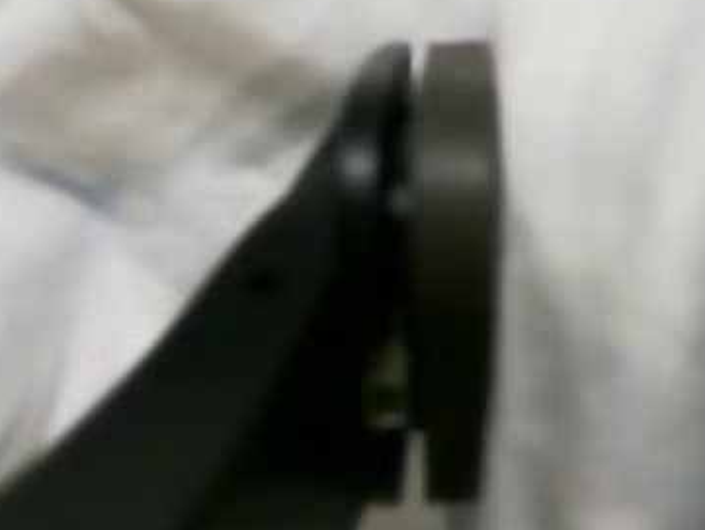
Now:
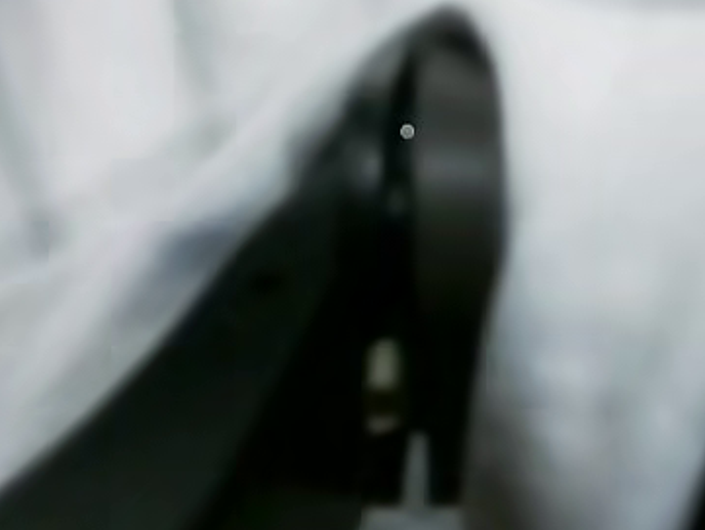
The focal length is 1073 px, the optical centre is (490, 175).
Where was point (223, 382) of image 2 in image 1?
on the gripper
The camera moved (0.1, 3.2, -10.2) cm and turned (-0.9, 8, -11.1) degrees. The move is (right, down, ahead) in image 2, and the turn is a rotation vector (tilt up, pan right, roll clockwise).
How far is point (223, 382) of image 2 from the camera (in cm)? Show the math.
Match in image 1: it moves with the camera, so can't triangulate
Estimated depth ≈ 7.3 cm
